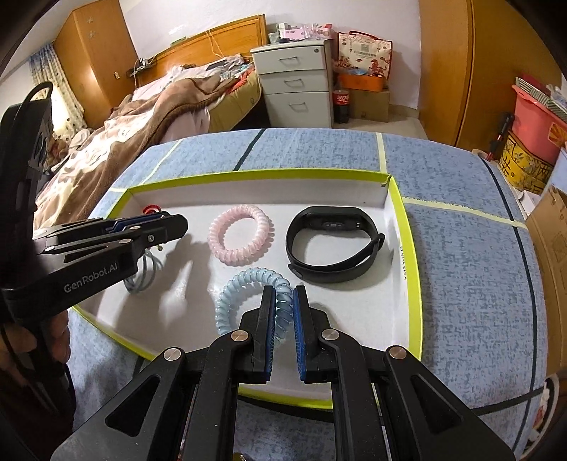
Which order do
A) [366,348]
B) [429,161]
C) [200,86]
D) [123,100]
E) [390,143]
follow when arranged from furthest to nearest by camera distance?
1. [123,100]
2. [200,86]
3. [390,143]
4. [429,161]
5. [366,348]

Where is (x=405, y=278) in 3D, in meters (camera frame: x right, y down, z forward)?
(0.071, 0.023, 0.110)

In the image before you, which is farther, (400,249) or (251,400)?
(400,249)

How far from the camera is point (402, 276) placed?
11.5 cm

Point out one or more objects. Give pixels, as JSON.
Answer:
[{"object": "light-blue coiled spiral hair tie", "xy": [245, 296]}]

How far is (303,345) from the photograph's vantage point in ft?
0.232

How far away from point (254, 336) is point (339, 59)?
152.0 centimetres

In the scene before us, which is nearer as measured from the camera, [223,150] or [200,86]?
[223,150]

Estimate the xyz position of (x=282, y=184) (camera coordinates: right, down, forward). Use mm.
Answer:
(1, -44, 173)

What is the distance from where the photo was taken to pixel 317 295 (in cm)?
13.4

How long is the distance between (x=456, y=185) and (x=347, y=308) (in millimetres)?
173

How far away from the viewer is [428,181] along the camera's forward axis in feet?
0.574

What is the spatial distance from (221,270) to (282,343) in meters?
0.071

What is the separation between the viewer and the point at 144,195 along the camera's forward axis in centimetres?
21.2

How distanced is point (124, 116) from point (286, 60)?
1.089m

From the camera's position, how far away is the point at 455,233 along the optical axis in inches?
5.45

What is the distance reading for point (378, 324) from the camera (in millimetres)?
116

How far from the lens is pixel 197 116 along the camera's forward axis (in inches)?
28.49
